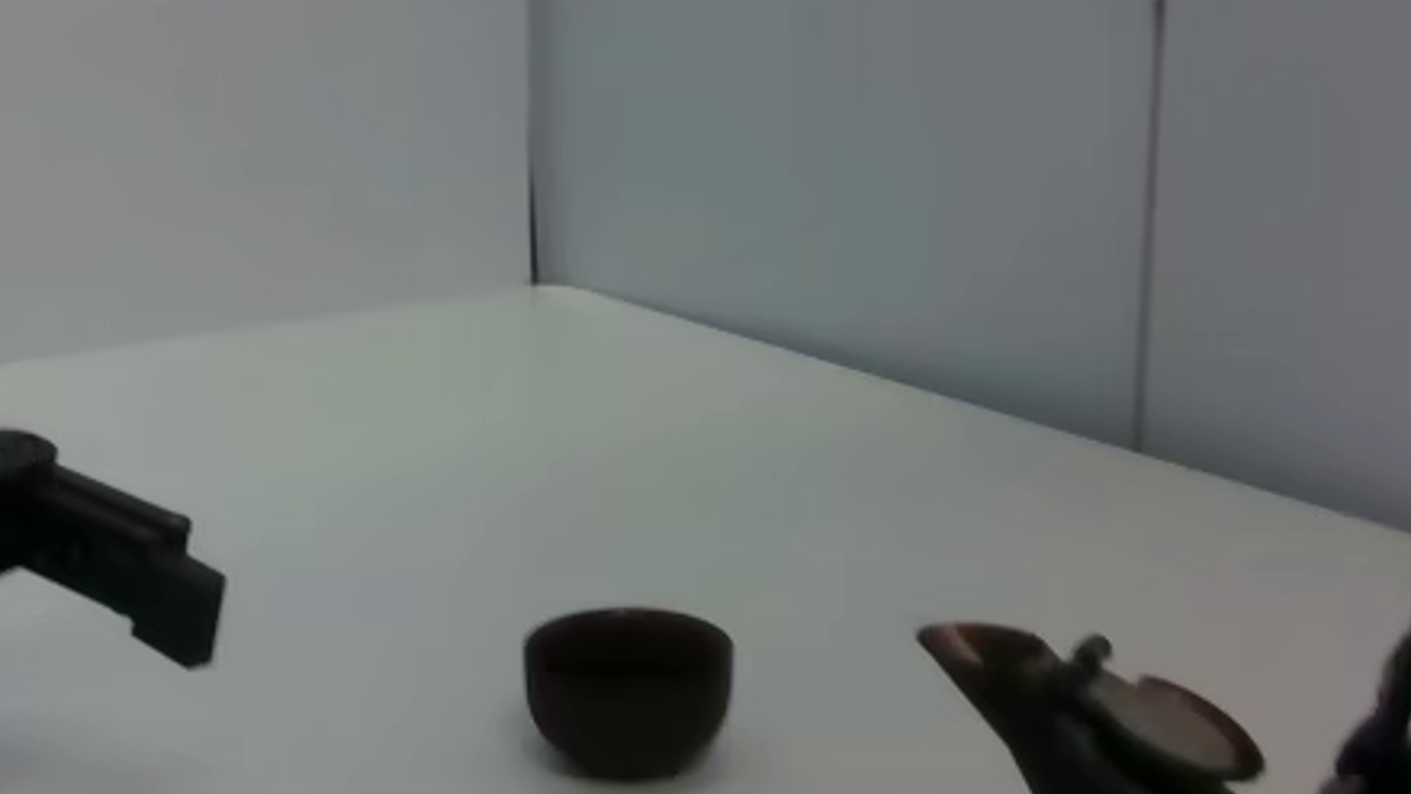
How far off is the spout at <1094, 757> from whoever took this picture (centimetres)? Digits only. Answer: 29.6
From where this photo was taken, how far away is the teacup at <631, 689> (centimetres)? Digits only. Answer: 44.5
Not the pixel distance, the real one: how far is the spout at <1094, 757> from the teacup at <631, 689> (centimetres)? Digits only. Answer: 15.9
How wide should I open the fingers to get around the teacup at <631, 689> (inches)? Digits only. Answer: 1.9
